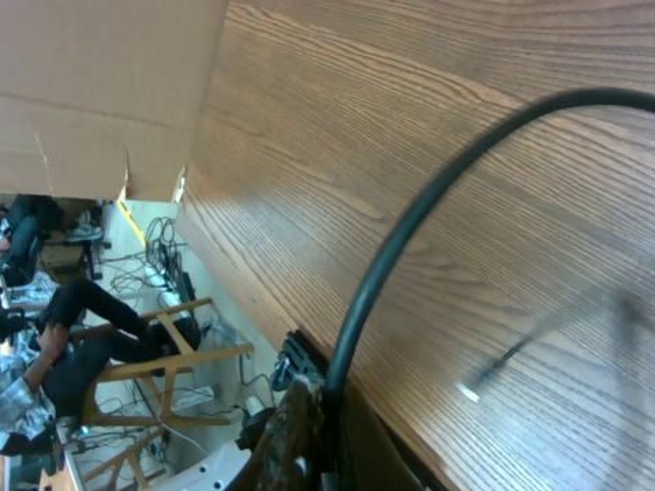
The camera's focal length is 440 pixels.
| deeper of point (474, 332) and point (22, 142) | Point (22, 142) |
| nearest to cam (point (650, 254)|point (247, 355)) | Point (650, 254) |
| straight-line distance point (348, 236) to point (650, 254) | 0.304 meters |
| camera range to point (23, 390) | 1.632 meters |
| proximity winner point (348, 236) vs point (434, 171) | Point (434, 171) |
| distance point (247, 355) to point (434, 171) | 1.987 meters |
